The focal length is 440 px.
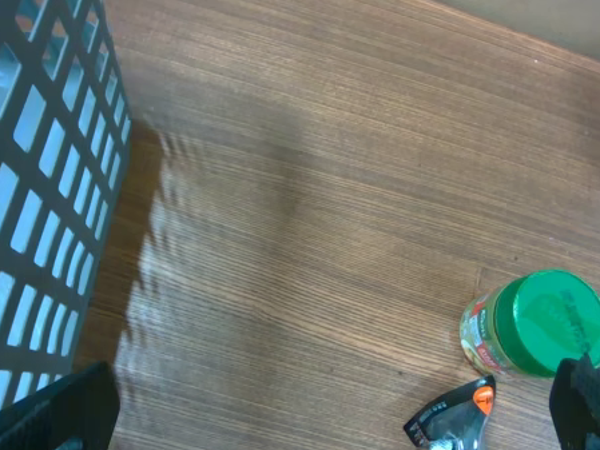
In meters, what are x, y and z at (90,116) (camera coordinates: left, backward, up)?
(0.116, -0.252, 0.060)

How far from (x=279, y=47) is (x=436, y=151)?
18.1 centimetres

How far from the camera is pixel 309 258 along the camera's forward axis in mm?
347

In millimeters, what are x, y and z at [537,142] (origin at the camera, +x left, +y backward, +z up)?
(-233, -405, 81)

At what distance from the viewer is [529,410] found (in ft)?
1.03

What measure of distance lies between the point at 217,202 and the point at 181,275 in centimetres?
6.6

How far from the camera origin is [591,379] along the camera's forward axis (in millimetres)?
77

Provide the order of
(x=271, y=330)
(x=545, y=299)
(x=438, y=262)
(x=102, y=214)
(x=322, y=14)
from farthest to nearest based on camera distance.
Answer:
1. (x=322, y=14)
2. (x=438, y=262)
3. (x=271, y=330)
4. (x=102, y=214)
5. (x=545, y=299)

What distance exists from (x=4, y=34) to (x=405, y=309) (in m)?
0.29

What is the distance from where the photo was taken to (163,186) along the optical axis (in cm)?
36.1

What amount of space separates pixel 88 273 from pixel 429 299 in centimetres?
24.7

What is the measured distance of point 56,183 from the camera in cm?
22.2

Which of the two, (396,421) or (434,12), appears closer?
(396,421)

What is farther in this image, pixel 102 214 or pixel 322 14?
pixel 322 14

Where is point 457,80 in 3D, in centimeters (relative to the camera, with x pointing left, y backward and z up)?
(-15.9, -42.5, 14.5)

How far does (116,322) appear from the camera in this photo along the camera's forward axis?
12.60 inches

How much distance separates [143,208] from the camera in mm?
353

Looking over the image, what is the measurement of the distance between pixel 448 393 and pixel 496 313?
79 mm

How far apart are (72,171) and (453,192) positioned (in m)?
0.29

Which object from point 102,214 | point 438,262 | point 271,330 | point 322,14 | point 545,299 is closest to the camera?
point 545,299

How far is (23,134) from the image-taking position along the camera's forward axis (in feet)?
0.60

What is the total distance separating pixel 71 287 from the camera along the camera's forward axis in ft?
0.86

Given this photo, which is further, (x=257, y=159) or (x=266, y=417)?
(x=257, y=159)
